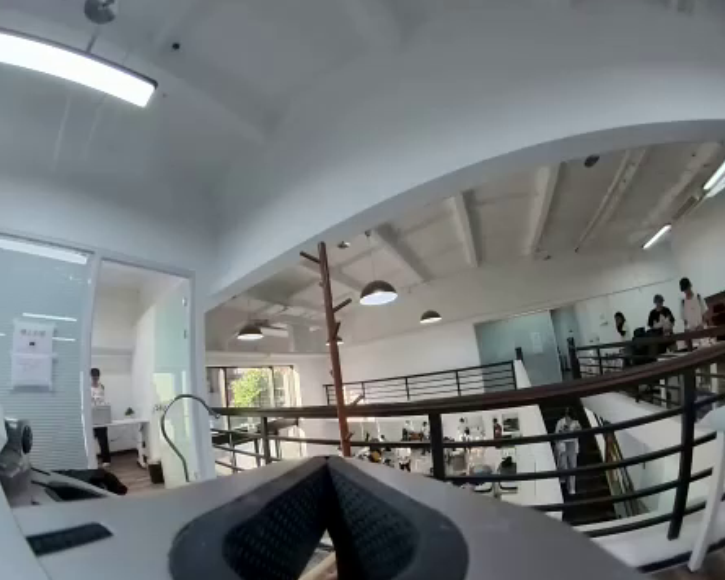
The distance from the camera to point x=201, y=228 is 247 centimetres.
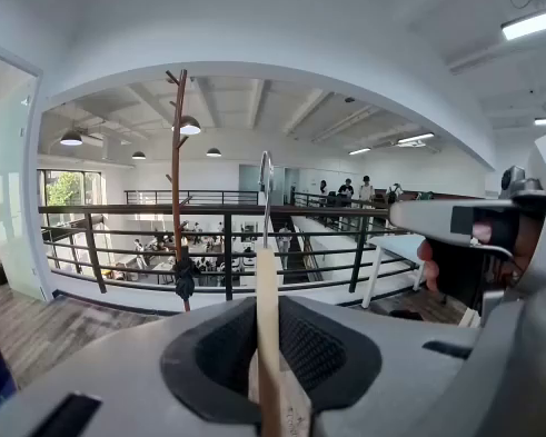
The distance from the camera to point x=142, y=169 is 562 centimetres.
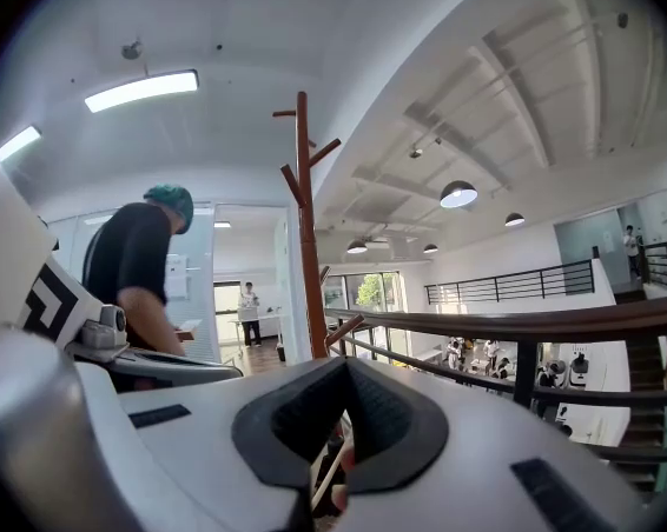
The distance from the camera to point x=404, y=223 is 536 centimetres.
